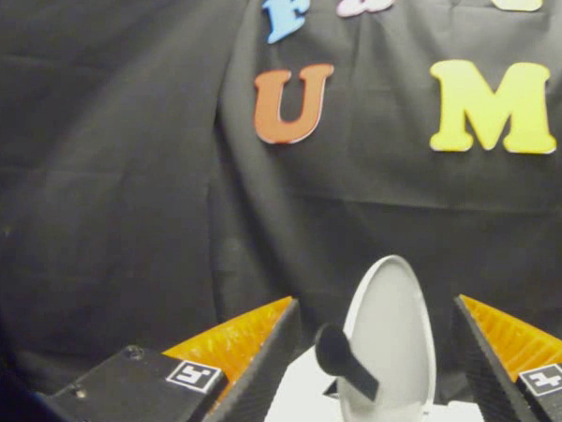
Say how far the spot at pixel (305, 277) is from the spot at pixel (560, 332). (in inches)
Roughly 39.3 inches.
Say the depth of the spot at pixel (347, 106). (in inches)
Roughly 38.1 inches.
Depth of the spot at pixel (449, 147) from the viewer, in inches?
Roughly 30.7 inches.
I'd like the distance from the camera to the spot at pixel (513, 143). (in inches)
Roughly 25.9 inches.
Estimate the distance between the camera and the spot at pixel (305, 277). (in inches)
Roughly 45.5 inches.
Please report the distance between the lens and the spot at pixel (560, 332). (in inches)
Roughly 24.3 inches.
